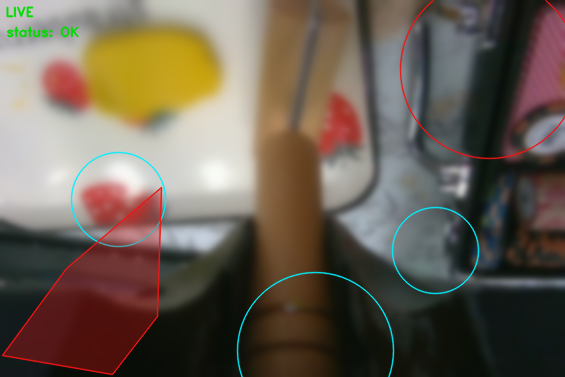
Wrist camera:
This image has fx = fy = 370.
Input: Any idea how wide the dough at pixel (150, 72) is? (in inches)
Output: It's about 2.1 inches across.
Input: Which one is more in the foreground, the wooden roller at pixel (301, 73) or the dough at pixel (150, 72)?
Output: The wooden roller is the nearer one.
